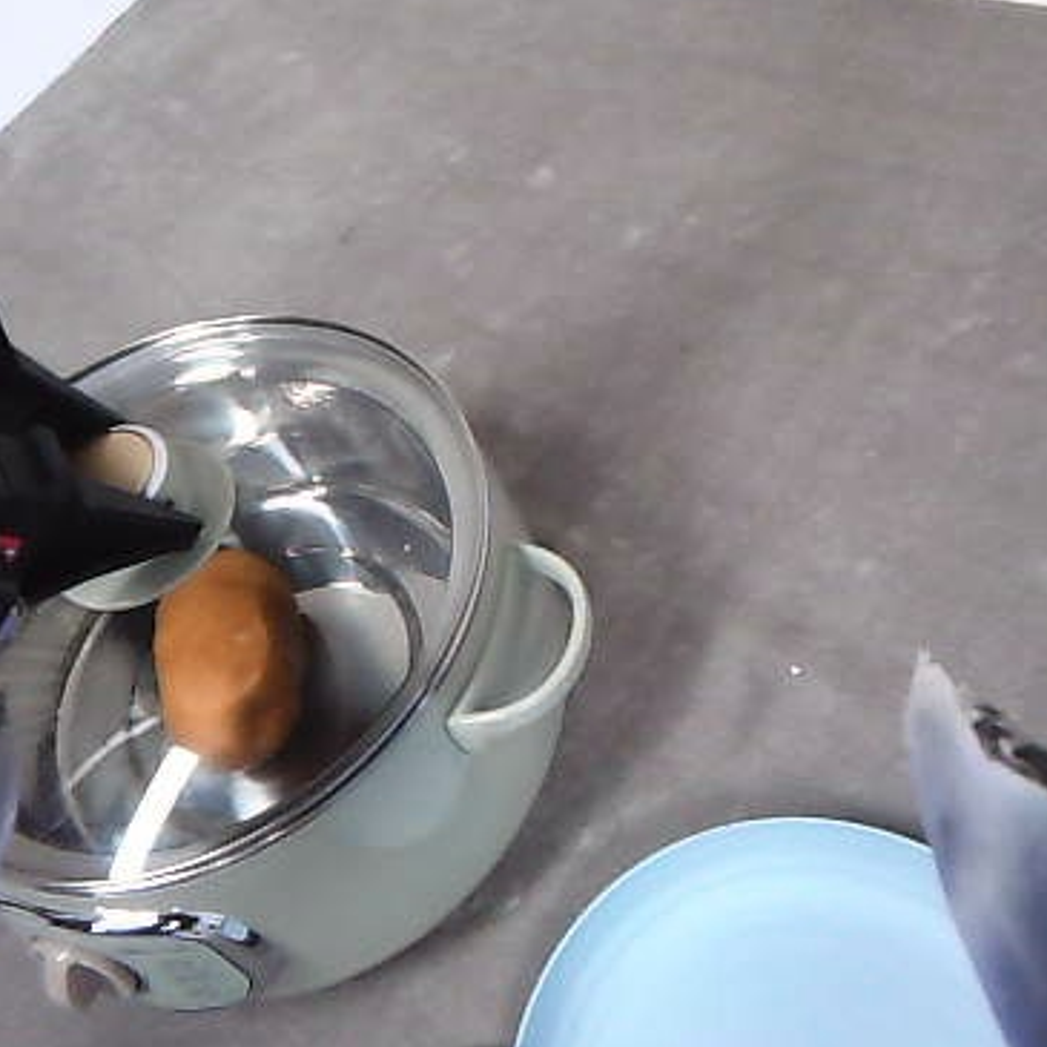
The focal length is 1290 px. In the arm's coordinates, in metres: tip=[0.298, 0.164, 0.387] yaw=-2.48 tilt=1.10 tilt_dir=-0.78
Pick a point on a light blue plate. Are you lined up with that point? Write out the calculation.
Light blue plate: at (767, 996)
Going straight down, the gripper lands: below the picture
Error right in the picture ≈ 0.024 m
Error up in the picture ≈ 0.093 m
Picture right, in the arm's axes = (cos(yaw), sin(yaw)) = (cos(-2.48), sin(-2.48)) = (-0.789, -0.614)
Picture up, in the arm's axes = (-sin(yaw), cos(yaw)) = (0.614, -0.789)
Move = error right × picture right + error up × picture up = 0.024 × (-0.789, -0.614) + 0.093 × (0.614, -0.789) = (0.038, -0.088) m
New position = tip + move = (0.298, 0.164) + (0.038, -0.088) = (0.336, 0.076) m
Distance to move = √(0.038² + (-0.088)²) = 0.096 m
Lined up (within 0.02 m)? 0.096 ≥ 0.02, so no
